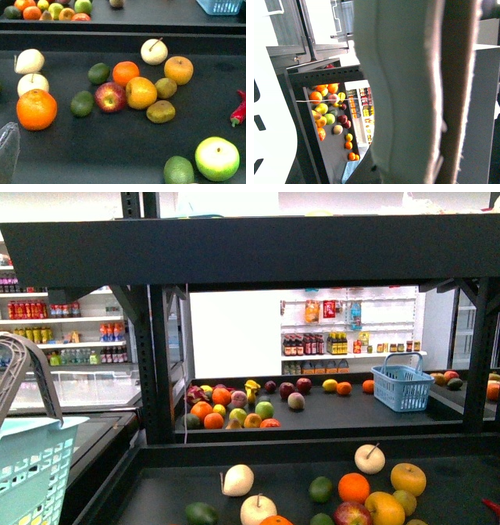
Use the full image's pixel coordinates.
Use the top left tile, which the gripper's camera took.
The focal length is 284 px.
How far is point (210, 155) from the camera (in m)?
0.55
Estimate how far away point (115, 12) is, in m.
1.49
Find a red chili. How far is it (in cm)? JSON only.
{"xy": [241, 106], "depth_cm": 73.1}
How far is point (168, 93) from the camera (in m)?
0.79
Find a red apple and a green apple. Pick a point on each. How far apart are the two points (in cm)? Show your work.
Red apple: pixel (110, 97), depth ≈ 71.4 cm
Green apple: pixel (217, 158), depth ≈ 54.0 cm
Gap in the image plane ≈ 22.7 cm
Depth gap = 71.4 − 54.0 = 17.4 cm
Straight-line distance = √(gap in the image plane² + depth gap²) = √(22.7² + 17.4²) = 28.6 cm
